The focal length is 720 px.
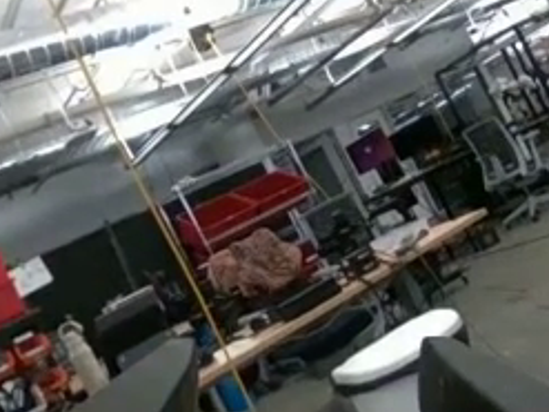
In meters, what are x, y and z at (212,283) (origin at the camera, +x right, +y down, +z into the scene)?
(-0.310, 0.385, 3.514)

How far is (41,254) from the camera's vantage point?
15.087 feet

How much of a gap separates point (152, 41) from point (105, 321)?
109.43 inches

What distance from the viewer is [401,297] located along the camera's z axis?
10.723 ft

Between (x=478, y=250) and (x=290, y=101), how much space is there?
71.67 inches

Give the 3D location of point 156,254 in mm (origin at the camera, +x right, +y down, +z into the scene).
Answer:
(-800, 334, 4812)

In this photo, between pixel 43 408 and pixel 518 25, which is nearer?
pixel 43 408

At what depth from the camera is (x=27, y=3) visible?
13.517 ft

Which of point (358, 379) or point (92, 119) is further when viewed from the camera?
point (92, 119)

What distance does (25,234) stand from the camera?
4609mm

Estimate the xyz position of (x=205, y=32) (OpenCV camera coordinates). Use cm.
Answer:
(-49.6, -122.2, 514.9)

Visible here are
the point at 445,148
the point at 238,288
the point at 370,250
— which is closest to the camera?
the point at 370,250

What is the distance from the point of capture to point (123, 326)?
8.458 feet

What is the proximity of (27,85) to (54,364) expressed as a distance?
268.3 centimetres

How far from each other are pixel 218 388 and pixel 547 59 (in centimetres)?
366.5

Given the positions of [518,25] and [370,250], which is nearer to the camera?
[370,250]

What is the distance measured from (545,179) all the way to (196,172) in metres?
2.640

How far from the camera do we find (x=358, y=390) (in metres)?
2.198

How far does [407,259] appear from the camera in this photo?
300.0 cm

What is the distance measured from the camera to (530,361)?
3312mm

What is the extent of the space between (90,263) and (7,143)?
93.4cm

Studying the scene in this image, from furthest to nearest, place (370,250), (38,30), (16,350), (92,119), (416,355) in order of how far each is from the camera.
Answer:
(92,119) → (38,30) → (370,250) → (16,350) → (416,355)

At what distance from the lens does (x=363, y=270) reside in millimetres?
3010
